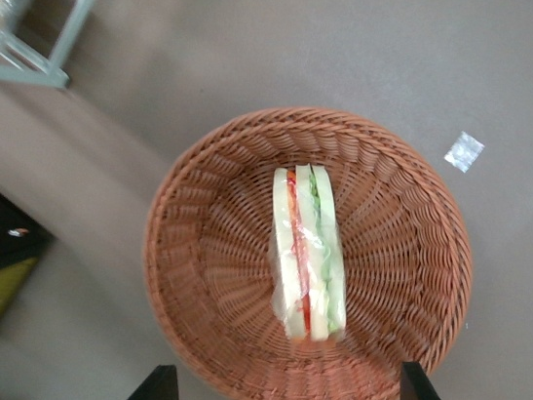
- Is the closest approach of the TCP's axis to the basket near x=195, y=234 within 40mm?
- no
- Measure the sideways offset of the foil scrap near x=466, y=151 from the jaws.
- Centering the tool tip on the foil scrap near x=466, y=151 calls for a sideways translation of 15cm to the right.
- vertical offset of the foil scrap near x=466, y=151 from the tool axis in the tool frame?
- The TCP, moving up or down in the end effector's frame to center on the foil scrap near x=466, y=151, needs to go 9cm up.
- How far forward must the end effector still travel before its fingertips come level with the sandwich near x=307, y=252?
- Looking down the gripper's axis, the fingertips are behind the sandwich near x=307, y=252 by 12cm.
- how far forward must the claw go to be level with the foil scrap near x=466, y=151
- The approach depth from the fingertips to the foil scrap near x=466, y=151 is about 20cm.
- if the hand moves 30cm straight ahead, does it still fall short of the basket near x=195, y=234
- no
